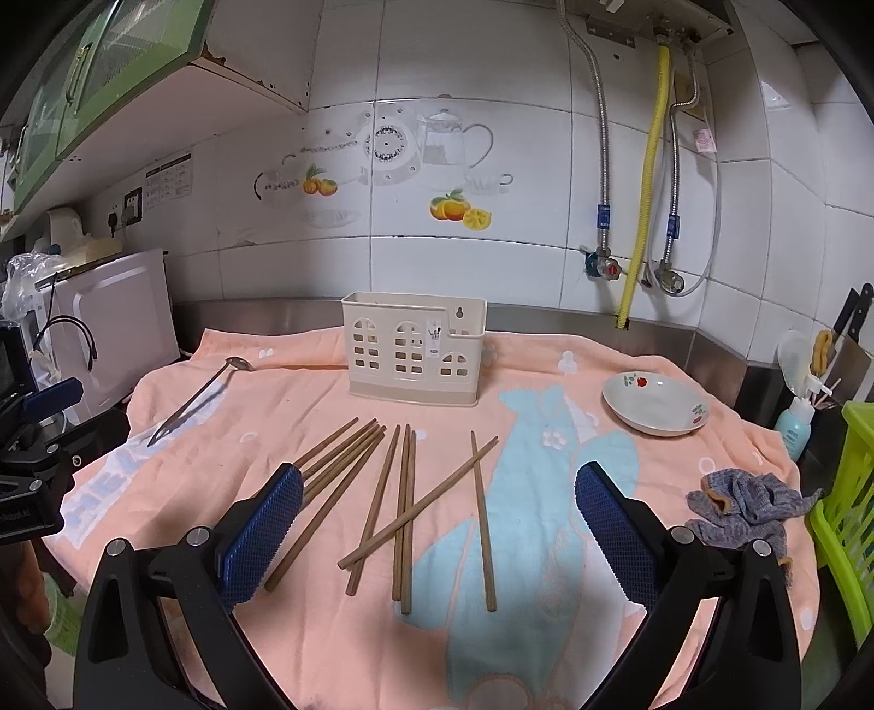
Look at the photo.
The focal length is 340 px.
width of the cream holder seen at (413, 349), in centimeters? About 18.9 centimeters.
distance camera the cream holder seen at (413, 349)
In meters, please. 0.444 meters or so.
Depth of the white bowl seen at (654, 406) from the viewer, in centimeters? The camera is 45.9 centimeters from the white bowl seen at (654, 406).
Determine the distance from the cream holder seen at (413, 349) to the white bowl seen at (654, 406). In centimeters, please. roughly 39.1 centimeters
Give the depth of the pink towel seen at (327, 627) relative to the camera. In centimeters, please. Estimated at 18.2 centimeters.
